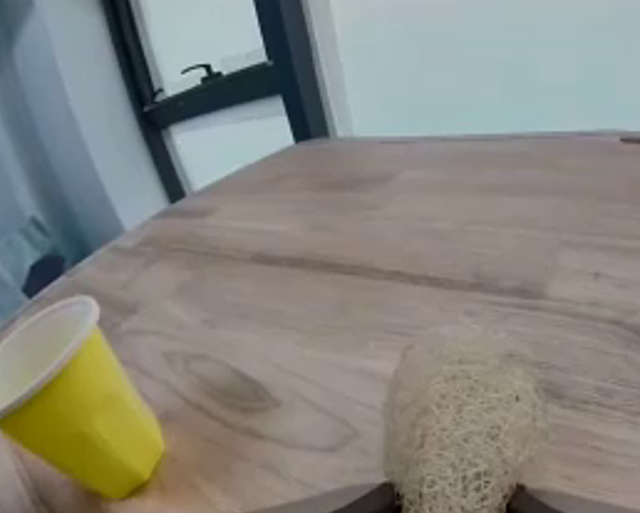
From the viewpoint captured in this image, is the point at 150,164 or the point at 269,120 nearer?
the point at 269,120

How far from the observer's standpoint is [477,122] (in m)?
0.838

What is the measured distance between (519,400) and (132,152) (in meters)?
1.785

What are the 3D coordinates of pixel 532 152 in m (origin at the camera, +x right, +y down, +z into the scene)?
(0.250, -0.137, 0.404)

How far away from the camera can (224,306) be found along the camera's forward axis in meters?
0.288

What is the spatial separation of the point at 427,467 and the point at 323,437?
7.5 centimetres

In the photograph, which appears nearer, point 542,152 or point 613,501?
point 613,501

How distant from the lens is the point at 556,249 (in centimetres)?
21.5

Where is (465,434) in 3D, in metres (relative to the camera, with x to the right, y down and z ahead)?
(0.037, 0.049, 0.090)

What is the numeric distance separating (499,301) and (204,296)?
22.7cm

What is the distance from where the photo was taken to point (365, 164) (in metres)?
0.516

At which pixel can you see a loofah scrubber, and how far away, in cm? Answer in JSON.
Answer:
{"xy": [460, 444], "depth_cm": 8.9}

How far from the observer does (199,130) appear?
1487 millimetres

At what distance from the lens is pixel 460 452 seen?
0.088 metres

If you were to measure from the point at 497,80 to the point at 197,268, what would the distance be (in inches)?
29.78

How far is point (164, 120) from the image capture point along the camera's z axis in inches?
61.26

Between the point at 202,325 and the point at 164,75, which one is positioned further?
the point at 164,75

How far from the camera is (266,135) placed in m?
1.269
